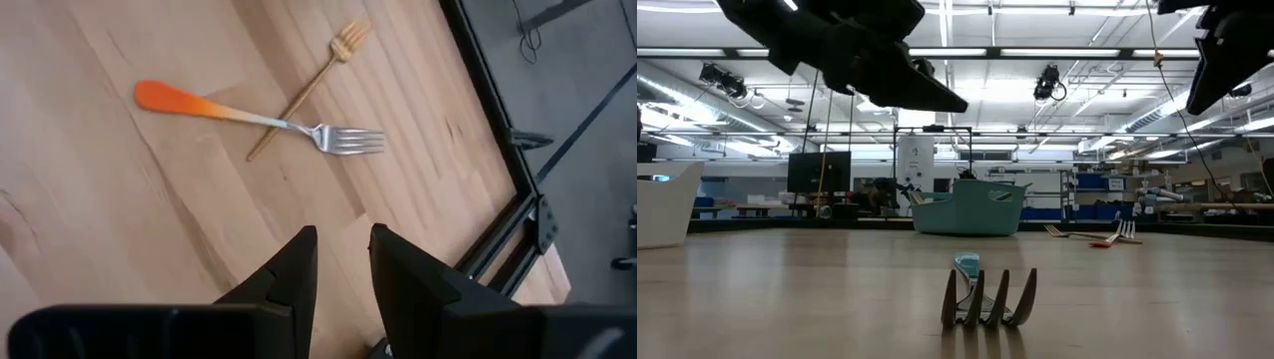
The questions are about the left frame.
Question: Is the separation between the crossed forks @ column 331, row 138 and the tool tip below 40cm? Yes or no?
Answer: Yes.

